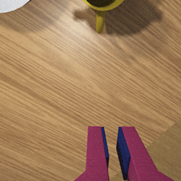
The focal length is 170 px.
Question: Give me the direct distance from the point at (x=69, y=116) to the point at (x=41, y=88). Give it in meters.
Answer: ~0.099 m

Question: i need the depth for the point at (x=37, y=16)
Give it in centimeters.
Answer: ~32.8 cm

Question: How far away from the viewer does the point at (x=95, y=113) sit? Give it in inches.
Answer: ~17.0 in

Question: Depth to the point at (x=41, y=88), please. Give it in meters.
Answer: ~0.398 m

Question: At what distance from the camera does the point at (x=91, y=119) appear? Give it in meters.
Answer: ~0.440 m

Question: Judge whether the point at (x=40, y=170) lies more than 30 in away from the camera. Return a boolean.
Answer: false

